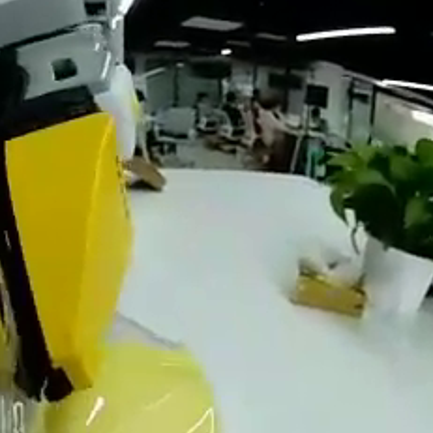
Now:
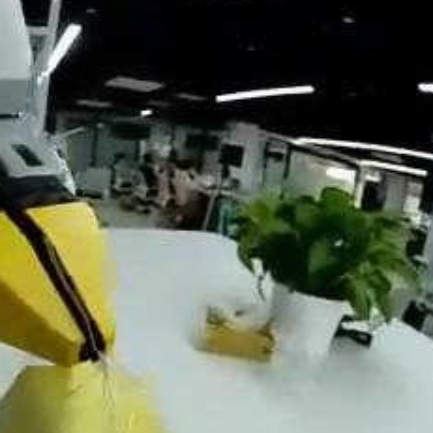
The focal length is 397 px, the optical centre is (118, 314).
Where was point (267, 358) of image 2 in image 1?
[359, 314]
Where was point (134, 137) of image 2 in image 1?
[215, 77]
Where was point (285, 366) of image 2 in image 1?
[377, 324]
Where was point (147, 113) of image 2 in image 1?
[227, 52]
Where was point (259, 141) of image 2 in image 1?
[343, 81]
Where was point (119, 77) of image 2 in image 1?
[194, 18]
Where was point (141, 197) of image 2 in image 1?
[227, 137]
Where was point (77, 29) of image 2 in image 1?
out of view
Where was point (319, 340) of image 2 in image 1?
[411, 298]
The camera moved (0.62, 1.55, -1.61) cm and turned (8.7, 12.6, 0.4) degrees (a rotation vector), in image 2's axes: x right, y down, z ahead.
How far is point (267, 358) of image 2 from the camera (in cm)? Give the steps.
Same point in image 1: (359, 314)
Lens distortion: too large to triangulate
Estimated depth ≈ 66.9 cm
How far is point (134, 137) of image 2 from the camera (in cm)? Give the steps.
Same point in image 1: (215, 77)
Lens distortion: too large to triangulate
Estimated depth ≈ 542.0 cm
